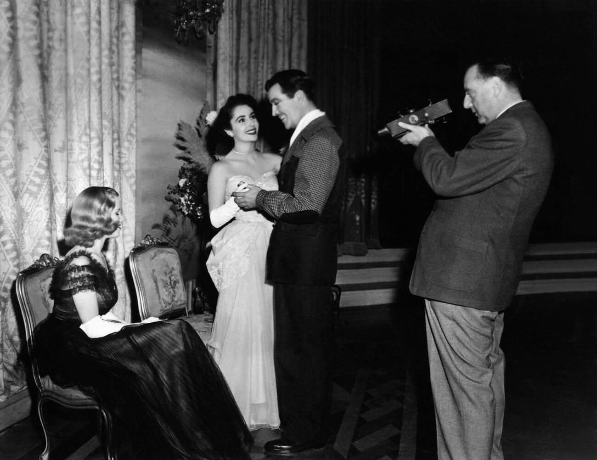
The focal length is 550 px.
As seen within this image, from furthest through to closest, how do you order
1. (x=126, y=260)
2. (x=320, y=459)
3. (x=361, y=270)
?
(x=361, y=270) → (x=126, y=260) → (x=320, y=459)

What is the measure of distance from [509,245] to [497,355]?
46 centimetres

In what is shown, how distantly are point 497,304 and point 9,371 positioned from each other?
2493 millimetres

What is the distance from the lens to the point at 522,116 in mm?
1931

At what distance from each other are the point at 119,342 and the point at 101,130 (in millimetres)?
1457

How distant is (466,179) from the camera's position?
192cm

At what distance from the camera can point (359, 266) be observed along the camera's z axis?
6359 mm

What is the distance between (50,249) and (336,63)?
4.15m

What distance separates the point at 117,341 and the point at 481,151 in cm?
166

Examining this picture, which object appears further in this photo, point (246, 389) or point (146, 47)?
point (146, 47)

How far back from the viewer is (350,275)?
6.23 m

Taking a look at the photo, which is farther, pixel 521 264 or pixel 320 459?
pixel 320 459

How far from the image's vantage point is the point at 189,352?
98.0 inches

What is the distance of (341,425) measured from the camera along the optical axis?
2.98 meters

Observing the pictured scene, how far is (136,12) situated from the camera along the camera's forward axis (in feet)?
12.4

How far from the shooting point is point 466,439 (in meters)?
2.04

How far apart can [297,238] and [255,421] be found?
3.52 ft

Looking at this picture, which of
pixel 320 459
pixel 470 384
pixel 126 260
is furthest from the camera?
pixel 126 260

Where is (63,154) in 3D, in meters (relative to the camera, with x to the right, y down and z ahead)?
(-1.32, -0.42, 3.06)

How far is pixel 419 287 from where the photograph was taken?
7.00 feet

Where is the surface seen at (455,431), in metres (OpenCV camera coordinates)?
(0.60, 0.77, 2.10)

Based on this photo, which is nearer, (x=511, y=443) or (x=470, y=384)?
(x=470, y=384)

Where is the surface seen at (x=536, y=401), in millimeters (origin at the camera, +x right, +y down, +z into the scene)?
(1465, 1055, 3363)
